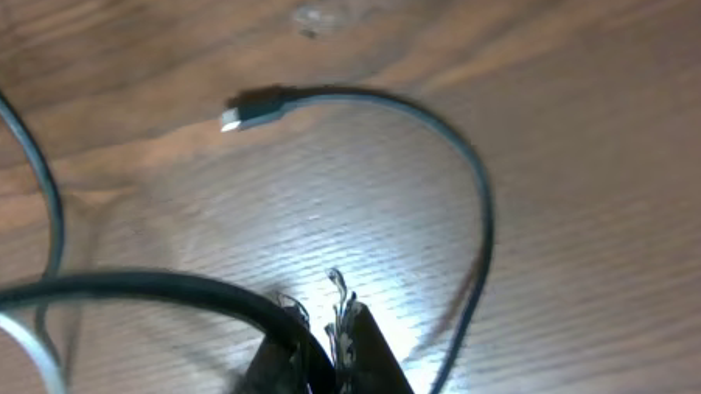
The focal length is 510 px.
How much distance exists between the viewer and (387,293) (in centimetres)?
23.9

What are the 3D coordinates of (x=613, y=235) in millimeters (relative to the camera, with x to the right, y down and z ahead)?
(112, 16, 224)

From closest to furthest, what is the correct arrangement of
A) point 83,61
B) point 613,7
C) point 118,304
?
point 613,7 → point 83,61 → point 118,304

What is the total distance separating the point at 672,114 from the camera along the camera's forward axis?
0.211m

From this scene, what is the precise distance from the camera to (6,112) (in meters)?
0.232

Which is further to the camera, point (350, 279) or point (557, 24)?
point (350, 279)

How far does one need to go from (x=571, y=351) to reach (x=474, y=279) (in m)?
0.055

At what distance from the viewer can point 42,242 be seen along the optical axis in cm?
24.7

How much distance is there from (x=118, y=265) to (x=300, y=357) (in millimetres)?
202

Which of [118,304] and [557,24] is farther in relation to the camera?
[118,304]

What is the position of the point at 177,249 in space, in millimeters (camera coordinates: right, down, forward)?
(-84, 26, 242)

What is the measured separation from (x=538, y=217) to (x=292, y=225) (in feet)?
0.357

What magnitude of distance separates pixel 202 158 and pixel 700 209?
0.216 m

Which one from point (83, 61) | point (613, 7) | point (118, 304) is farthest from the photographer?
point (118, 304)

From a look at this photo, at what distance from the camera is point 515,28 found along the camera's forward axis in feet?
0.678

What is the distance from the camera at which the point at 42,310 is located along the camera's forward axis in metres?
0.257

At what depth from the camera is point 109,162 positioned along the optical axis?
0.234 meters

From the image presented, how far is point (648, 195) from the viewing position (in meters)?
0.219

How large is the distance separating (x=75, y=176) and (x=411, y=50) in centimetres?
17.0

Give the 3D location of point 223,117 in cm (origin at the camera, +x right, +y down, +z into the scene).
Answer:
(-5.8, -3.6, 22.5)

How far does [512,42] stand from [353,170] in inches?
3.33

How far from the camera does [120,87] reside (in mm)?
225

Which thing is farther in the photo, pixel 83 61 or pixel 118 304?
pixel 118 304
